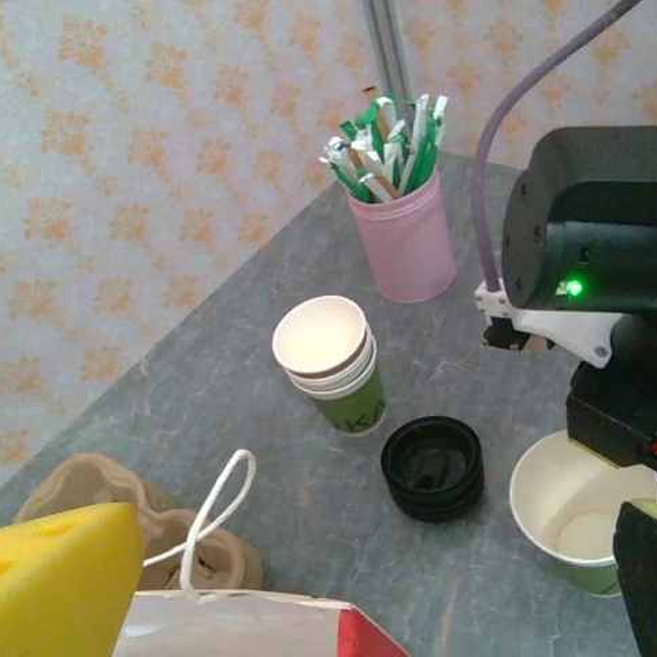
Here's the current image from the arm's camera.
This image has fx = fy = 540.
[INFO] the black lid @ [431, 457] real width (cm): 8.4
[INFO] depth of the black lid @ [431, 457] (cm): 50.1
